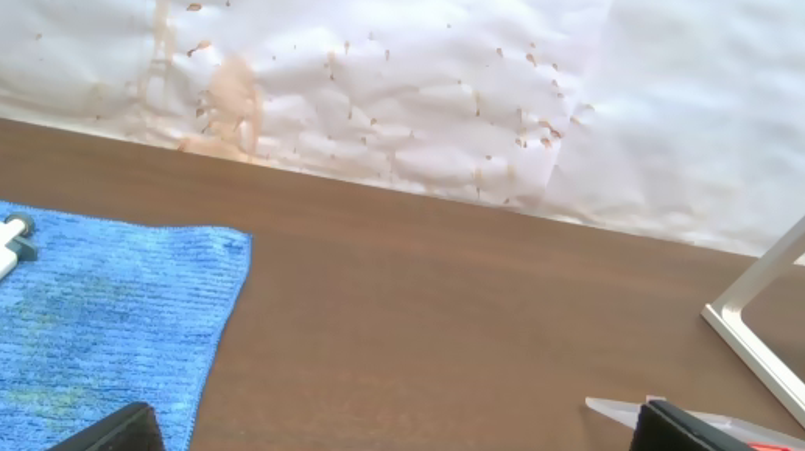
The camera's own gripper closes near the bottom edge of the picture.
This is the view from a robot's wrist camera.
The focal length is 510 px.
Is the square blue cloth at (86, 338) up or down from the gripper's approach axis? Down
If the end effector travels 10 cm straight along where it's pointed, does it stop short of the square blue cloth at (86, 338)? Yes
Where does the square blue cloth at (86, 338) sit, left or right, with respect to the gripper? left
